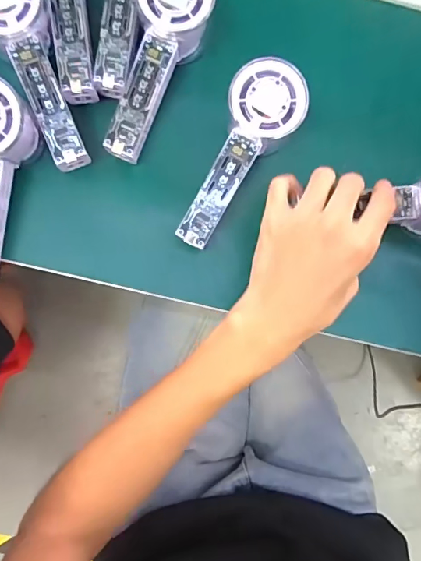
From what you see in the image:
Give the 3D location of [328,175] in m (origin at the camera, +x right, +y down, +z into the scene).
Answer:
(0.085, -0.075, 0.326)

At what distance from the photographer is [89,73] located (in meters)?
0.355

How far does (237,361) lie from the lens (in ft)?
1.066

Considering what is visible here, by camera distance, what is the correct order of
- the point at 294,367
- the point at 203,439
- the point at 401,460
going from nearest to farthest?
the point at 203,439 < the point at 294,367 < the point at 401,460

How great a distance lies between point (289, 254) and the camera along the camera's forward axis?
1.013 ft

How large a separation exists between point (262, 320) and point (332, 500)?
26.5 cm

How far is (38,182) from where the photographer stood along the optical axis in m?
0.375

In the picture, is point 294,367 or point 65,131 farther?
point 294,367

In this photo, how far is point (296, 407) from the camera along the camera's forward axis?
1.698 feet

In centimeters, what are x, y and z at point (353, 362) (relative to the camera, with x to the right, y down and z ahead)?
(37.9, 21.9, 117.2)

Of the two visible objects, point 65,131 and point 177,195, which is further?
point 177,195

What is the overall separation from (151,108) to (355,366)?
0.991 m

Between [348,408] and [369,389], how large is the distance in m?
0.078

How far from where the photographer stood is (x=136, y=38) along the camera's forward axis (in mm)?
356

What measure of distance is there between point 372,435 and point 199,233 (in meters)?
1.024

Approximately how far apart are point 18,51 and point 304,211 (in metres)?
0.242

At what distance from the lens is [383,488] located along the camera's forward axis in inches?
45.51

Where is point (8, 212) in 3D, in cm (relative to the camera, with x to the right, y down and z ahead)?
(-16.6, -5.6, 36.5)

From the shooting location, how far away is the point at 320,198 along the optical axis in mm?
318

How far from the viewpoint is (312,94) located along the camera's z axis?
0.414 meters

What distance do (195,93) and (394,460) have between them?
111.5 cm

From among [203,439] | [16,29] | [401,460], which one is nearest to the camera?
[16,29]

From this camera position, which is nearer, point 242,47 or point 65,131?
point 65,131
